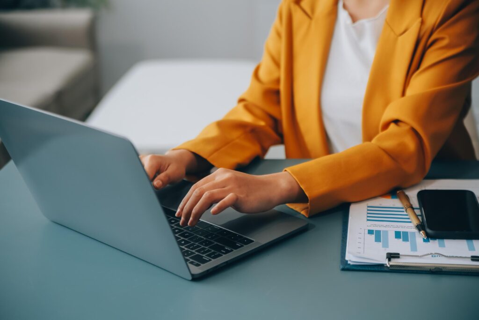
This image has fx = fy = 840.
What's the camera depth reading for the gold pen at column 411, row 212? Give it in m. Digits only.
1.28

